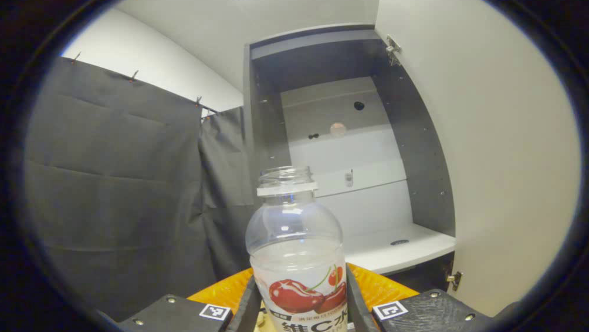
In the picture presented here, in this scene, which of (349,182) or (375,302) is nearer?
(375,302)

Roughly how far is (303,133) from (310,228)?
41.4cm

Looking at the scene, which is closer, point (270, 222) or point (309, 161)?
point (270, 222)

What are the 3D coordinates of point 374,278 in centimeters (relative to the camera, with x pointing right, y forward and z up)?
(5.2, 9.3, -8.2)

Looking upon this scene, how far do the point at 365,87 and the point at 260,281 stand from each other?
558 millimetres

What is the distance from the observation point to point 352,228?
419 millimetres

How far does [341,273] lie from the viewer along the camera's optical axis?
3.64 inches

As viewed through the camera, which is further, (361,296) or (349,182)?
(349,182)

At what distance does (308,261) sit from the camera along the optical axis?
86 millimetres

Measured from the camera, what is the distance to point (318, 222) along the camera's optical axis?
0.10 meters

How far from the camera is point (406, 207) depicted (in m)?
0.40

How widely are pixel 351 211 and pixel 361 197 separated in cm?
4.8

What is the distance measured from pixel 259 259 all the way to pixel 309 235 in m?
0.03

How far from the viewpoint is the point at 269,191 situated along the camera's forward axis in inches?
4.00

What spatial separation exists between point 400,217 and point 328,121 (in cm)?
33.7

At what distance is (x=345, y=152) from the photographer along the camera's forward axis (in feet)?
1.50

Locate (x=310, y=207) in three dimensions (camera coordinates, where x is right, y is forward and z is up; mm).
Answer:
(9, 101, -26)

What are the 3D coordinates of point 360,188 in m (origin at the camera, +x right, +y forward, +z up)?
(0.160, 0.433, -0.061)

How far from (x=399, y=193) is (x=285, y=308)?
1.384ft

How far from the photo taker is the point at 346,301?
91mm

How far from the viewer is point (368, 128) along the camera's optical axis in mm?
453
